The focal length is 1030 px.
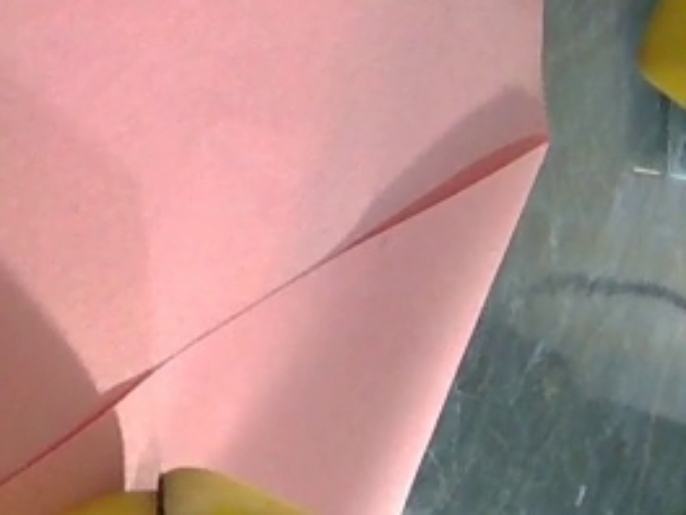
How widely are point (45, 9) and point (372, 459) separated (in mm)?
80

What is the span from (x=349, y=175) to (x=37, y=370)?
4.8 cm

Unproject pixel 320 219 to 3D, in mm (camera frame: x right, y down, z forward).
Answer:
(-3, -4, 114)

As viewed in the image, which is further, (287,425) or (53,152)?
(287,425)

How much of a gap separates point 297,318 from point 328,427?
17 millimetres

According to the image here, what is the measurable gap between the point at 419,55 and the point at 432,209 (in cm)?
2.1

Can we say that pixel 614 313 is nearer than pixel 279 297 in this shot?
No

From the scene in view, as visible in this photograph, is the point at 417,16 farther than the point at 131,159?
Yes

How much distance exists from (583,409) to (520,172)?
8.1cm

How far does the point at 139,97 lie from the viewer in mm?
85

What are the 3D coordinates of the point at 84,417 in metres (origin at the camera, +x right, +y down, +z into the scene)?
(-0.022, 0.014, 0.086)

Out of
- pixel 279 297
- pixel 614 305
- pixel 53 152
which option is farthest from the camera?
pixel 614 305

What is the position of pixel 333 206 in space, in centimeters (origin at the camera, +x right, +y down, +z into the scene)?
(-0.1, -0.6, 11.6)

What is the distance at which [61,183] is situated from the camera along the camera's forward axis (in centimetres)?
7.9

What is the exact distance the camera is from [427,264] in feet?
0.456

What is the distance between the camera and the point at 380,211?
0.412ft

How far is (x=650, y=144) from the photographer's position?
233 millimetres

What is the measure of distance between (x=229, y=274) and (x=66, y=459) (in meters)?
0.025

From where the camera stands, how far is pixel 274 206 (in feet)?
0.345

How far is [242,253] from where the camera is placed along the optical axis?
10.2 cm

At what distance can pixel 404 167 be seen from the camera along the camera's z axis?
5.05 inches

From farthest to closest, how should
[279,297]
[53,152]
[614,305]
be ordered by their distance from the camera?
[614,305]
[279,297]
[53,152]

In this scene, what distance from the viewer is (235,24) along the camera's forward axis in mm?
94
